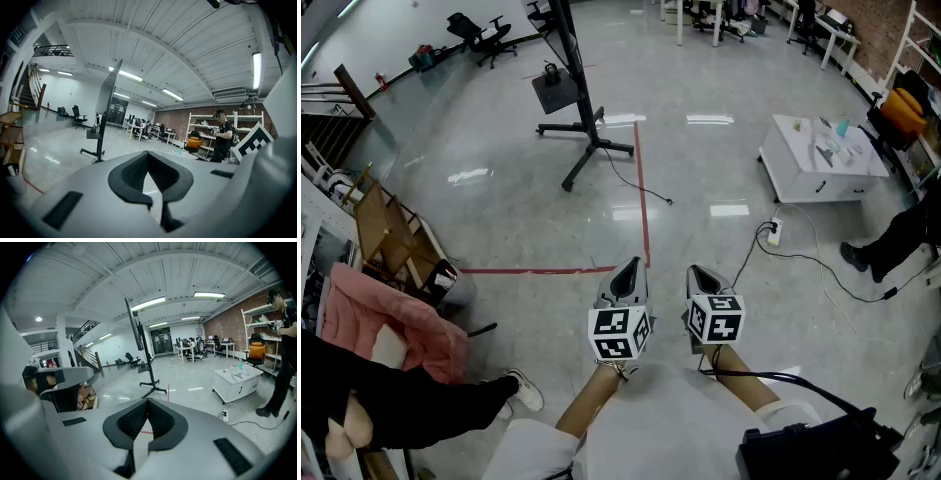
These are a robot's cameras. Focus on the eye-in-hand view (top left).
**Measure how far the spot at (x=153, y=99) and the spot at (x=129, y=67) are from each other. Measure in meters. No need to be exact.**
3.2

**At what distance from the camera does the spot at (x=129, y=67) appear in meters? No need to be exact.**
2.3

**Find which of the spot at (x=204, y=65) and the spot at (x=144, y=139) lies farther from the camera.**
spot at (x=144, y=139)

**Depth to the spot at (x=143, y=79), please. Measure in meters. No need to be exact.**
2.9

